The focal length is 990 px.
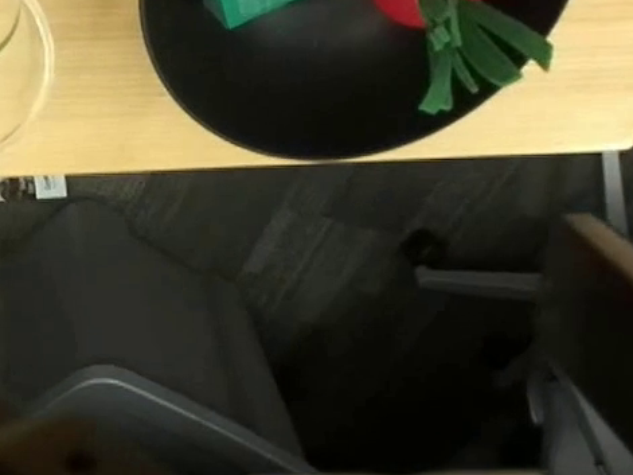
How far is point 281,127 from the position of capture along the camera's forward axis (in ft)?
1.449

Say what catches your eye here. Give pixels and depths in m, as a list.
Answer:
- blk bowl [320,73]: 0.464 m

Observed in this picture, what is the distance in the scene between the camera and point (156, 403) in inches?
52.56

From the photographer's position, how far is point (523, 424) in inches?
84.23

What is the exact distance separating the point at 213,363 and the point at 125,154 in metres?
1.140

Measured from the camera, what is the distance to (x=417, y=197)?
1.844 m

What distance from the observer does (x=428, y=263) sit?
75.56 inches

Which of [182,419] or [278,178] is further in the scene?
[278,178]

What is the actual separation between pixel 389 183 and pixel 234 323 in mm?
372

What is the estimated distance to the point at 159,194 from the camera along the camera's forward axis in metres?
1.710

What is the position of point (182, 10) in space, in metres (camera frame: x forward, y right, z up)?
(0.417, -0.057, 0.097)

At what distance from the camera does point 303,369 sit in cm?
212.0

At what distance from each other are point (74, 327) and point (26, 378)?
0.101 m

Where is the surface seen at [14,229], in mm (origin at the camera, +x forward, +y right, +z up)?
(1670, -528, 14)

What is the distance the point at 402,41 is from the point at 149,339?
1091 millimetres

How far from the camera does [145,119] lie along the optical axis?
0.485m

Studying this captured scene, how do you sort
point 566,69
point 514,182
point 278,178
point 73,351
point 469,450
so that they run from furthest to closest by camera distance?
point 469,450
point 514,182
point 278,178
point 73,351
point 566,69

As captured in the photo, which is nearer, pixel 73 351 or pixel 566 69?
pixel 566 69
